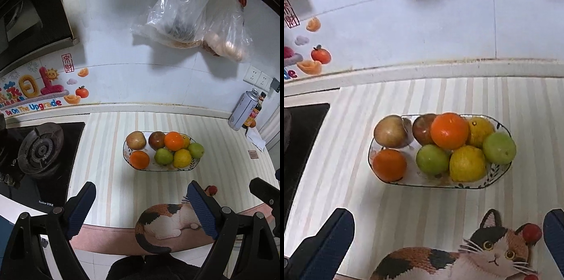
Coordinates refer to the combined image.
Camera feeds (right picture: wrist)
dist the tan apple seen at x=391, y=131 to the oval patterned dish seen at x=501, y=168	21.5 centimeters.
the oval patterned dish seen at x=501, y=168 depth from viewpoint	42.9 centimeters.
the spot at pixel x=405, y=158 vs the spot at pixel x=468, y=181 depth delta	8.6 centimeters.
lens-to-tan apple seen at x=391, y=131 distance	47.6 centimeters.
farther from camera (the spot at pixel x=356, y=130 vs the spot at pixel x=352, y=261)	The spot at pixel x=356, y=130.
